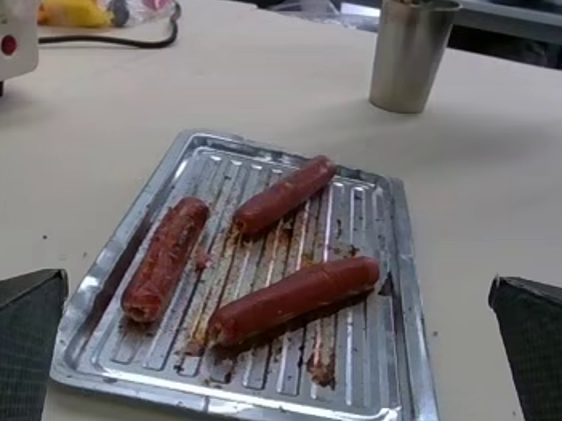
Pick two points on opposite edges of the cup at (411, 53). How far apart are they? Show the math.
Physical size ≈ 5.3 cm
Opposite edges: (377, 48), (441, 58)
Apparent size = √((441 − 377)² + (58 − 48)²) = 65 px
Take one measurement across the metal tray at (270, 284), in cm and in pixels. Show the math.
Physical size ≈ 14.4 cm
Opposite edges: (101, 251), (421, 315)
Apparent size = √((421 − 101)² + (315 − 251)²) = 326 px
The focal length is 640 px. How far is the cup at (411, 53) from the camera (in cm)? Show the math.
Depth = focal length × physical size / apparent size = 640 × 5.3 / 65 = 52.2 cm
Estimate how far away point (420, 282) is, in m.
0.302
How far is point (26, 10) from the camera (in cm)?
41.1
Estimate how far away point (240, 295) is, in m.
0.275
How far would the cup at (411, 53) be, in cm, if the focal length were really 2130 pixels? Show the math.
Depth = focal length × physical size / apparent size = 2130 × 5.3 / 65 = 173.7 cm
